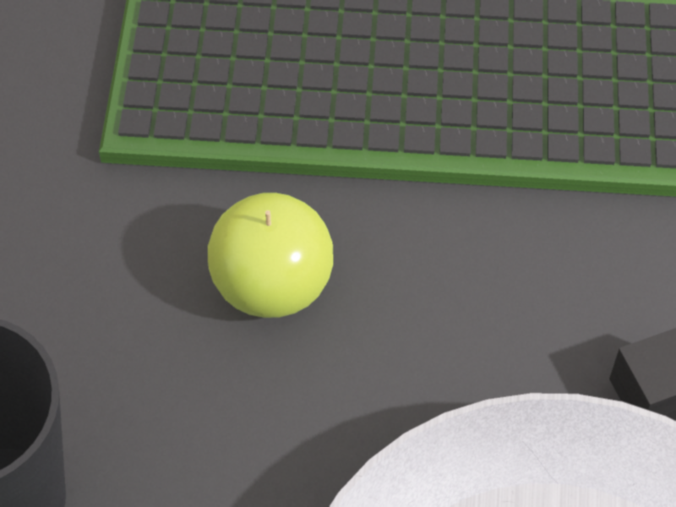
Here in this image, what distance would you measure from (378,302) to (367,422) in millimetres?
68

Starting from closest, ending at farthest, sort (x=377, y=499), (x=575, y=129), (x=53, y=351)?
(x=377, y=499) < (x=53, y=351) < (x=575, y=129)

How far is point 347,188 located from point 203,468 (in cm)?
17.7

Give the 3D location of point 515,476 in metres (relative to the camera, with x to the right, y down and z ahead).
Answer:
(0.083, 0.105, 0.748)

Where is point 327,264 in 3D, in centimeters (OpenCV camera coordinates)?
(-0.5, 0.6, 77.7)

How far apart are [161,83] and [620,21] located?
25.7 cm

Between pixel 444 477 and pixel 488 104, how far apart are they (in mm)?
220

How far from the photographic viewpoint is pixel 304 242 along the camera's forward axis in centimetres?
76.5

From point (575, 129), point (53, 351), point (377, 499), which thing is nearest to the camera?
point (377, 499)

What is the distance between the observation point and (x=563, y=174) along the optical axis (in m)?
0.83

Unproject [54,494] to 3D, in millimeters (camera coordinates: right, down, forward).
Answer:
(-127, 108, 711)

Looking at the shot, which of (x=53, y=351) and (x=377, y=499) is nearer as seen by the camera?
(x=377, y=499)

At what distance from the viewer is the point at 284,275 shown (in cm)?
76.1

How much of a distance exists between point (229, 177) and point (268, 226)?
92 mm

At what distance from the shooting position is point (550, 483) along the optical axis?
0.75 meters

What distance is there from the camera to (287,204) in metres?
0.77

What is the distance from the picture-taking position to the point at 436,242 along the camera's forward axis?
0.83 m

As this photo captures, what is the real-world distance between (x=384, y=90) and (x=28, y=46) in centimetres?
20.5

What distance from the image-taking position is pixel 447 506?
745 mm

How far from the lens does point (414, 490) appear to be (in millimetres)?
731

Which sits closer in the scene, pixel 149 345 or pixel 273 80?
pixel 149 345

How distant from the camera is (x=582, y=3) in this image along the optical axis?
891mm
